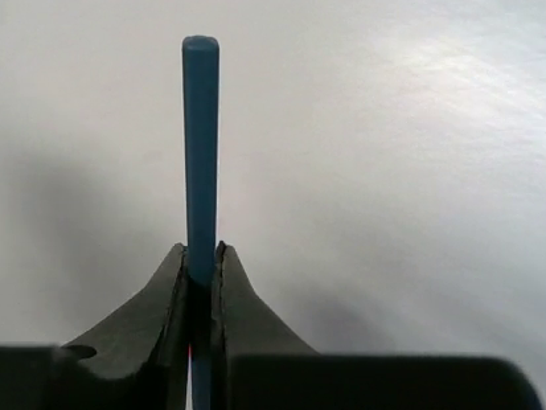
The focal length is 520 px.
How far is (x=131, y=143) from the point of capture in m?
0.279

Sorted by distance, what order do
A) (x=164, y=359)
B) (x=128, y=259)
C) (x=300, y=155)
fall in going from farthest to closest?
(x=128, y=259), (x=300, y=155), (x=164, y=359)

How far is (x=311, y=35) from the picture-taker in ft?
0.806

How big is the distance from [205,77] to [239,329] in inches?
1.72

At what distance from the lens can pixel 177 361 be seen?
0.092 m

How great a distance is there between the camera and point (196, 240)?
11.1cm

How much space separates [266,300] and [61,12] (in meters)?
0.205

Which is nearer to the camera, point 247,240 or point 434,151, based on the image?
point 434,151

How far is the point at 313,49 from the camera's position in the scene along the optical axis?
0.245 metres

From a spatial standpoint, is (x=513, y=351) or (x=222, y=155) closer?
(x=513, y=351)

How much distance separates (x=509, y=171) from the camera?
0.722ft

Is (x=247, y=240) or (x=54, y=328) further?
(x=54, y=328)

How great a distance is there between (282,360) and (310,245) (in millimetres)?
214

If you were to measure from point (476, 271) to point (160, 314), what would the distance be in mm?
169

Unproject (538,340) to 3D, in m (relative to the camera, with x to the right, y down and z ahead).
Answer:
(0.107, 0.055, 0.218)

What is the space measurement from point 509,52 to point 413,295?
4.29 inches

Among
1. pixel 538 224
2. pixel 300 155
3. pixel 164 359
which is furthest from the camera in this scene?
pixel 300 155

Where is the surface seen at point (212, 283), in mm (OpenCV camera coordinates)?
(-14, 18, 117)

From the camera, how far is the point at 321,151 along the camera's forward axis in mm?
245

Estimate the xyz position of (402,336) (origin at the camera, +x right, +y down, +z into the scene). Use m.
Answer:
(0.057, 0.058, 0.235)

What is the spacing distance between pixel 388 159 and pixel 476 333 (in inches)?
3.26

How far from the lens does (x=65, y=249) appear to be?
29.6cm

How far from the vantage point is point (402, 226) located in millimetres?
234
